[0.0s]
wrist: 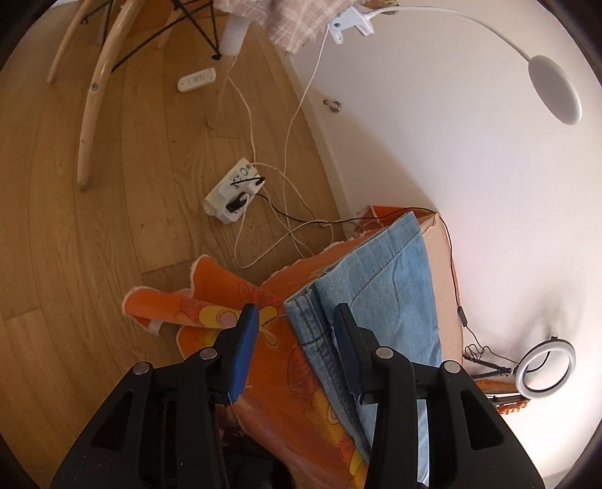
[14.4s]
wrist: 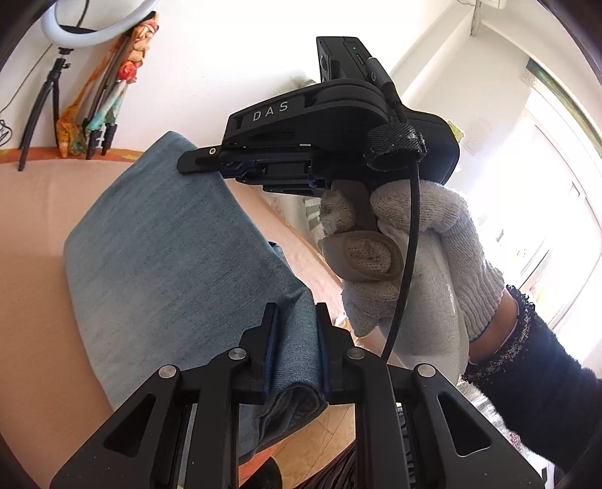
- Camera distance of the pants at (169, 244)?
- 0.148 m
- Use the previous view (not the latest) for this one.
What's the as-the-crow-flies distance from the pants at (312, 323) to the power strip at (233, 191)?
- 0.371 m
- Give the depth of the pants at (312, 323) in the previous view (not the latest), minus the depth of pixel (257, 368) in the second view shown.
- 0.059 m
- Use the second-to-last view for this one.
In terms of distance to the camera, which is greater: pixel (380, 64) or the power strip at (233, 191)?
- pixel (380, 64)
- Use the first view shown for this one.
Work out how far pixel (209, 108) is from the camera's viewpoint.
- 0.513 m
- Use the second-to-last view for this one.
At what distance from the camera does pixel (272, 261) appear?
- 0.572 m
